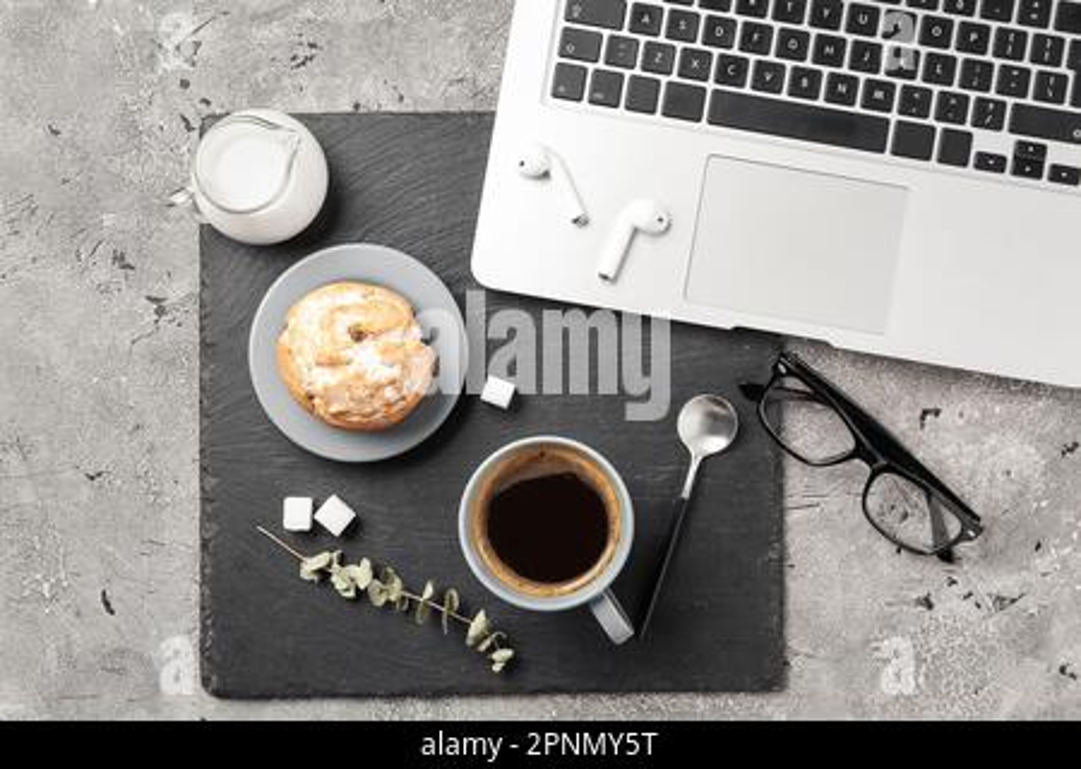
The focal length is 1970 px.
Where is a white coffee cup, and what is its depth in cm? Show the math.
Pixel: (577, 587)
Opposite edges: (488, 457), (632, 635)
Apparent size = √((632 - 488)² + (635 - 457)²) = 229 px
Actual size ≈ 11.3 cm
Distance = focal length × actual size / apparent size = 1970 × 11.3 / 229 = 97.2 cm
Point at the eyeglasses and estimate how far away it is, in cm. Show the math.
Pixel: (870, 445)
Opposite edges: (769, 380), (964, 541)
Apparent size = √((964 - 769)² + (541 - 380)²) = 253 px
Actual size ≈ 13.2 cm
Distance = focal length × actual size / apparent size = 1970 × 13.2 / 253 = 102.8 cm
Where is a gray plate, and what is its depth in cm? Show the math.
Pixel: (426, 313)
Opposite edges: (282, 431), (431, 272)
Apparent size = √((431 - 282)² + (431 - 272)²) = 218 px
Actual size ≈ 11.2 cm
Distance = focal length × actual size / apparent size = 1970 × 11.2 / 218 = 101.2 cm
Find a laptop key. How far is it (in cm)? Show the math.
Pixel: (798, 121)
Opposite edges: (709, 106), (887, 135)
Apparent size = √((887 - 709)² + (135 - 106)²) = 180 px
Actual size ≈ 9.1 cm
Distance = focal length × actual size / apparent size = 1970 × 9.1 / 180 = 99.6 cm
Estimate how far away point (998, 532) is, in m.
1.034
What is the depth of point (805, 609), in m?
1.031
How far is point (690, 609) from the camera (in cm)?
102.3
